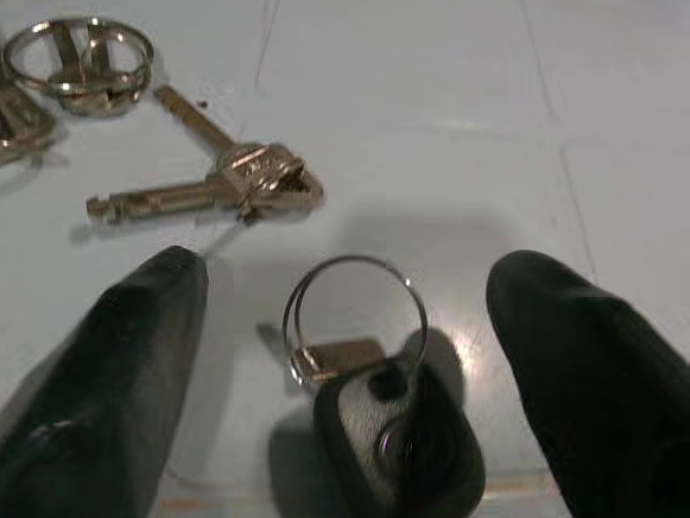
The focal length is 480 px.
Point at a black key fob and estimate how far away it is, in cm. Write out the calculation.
Pixel: (400, 456)
Opposite edges: (329, 476), (468, 426)
Span in the image = sqrt((468 - 329)**2 + (476 - 426)**2) = 148 px
Physical span ~ 2.8 cm
Distance = focal length * physical span / span in the image = 480 * 2.8 / 148 = 9.1 cm
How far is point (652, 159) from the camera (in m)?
0.175
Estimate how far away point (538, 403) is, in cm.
8.0
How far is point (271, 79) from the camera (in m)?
0.155
